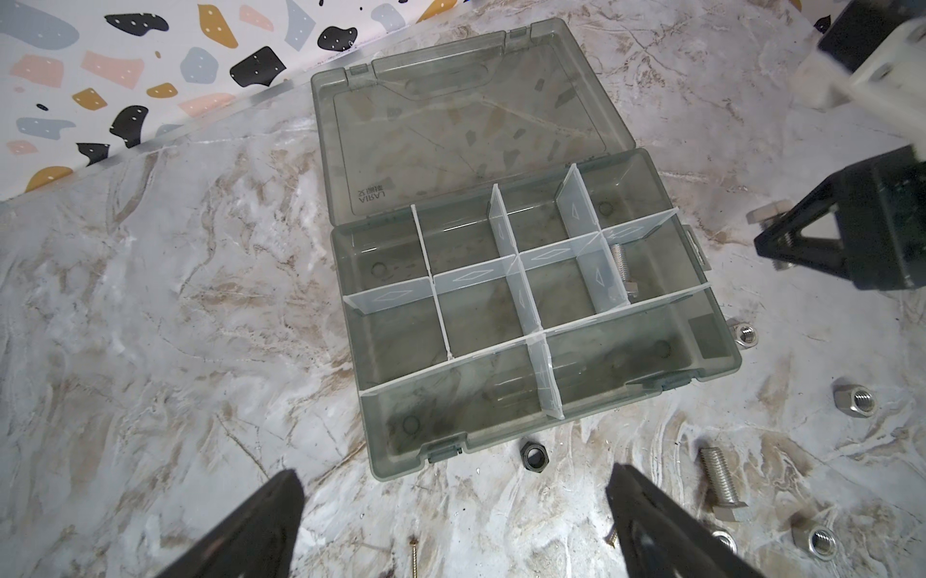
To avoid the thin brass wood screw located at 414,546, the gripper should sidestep right.
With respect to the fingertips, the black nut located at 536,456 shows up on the right side of the frame.
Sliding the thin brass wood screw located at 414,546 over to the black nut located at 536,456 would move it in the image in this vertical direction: up.
